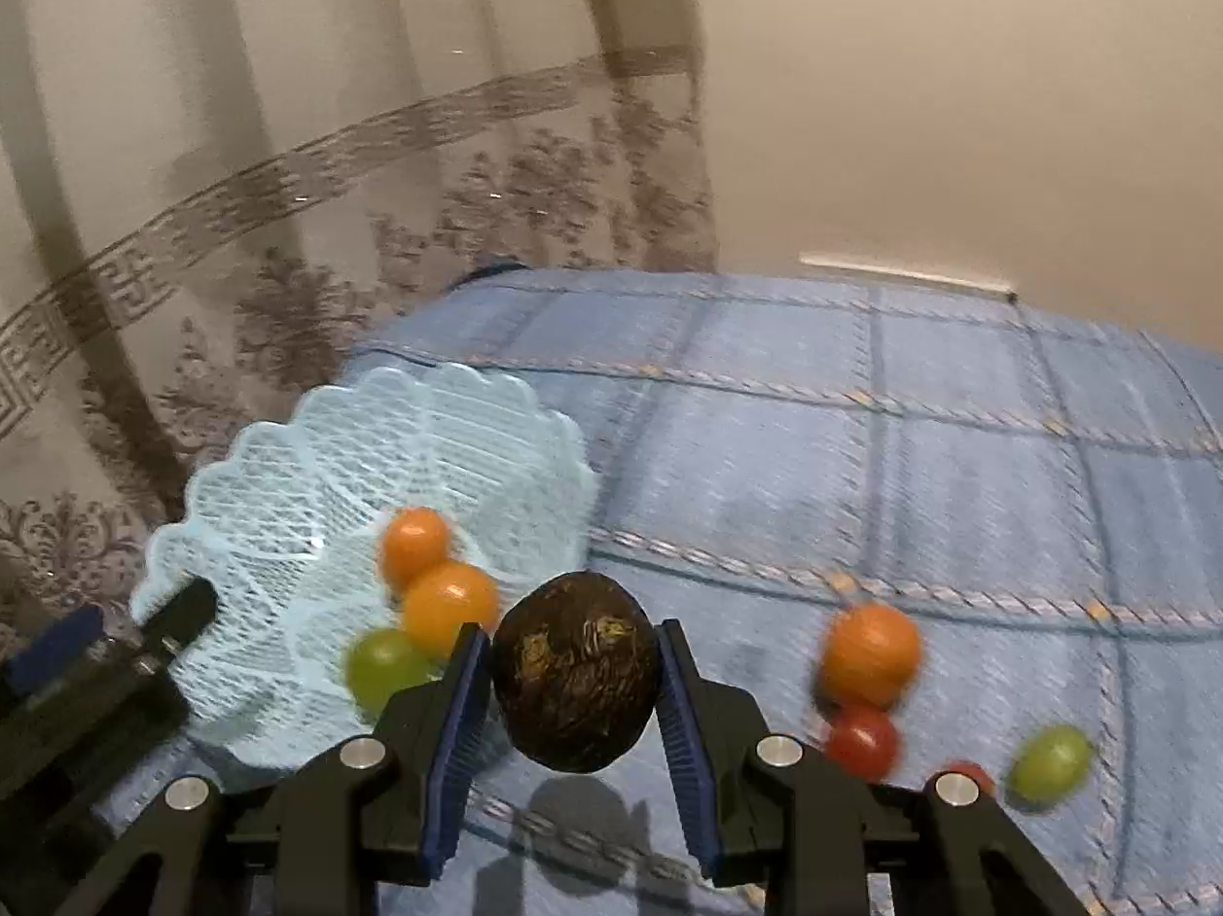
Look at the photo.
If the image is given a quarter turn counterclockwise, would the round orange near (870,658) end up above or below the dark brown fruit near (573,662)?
above

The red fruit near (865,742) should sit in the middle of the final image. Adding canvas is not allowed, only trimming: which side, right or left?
left

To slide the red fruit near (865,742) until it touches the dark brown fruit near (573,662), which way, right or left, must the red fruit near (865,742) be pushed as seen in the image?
left

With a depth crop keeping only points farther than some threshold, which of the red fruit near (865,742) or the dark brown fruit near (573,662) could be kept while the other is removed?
the red fruit

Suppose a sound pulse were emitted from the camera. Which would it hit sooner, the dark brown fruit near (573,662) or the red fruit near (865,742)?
the dark brown fruit

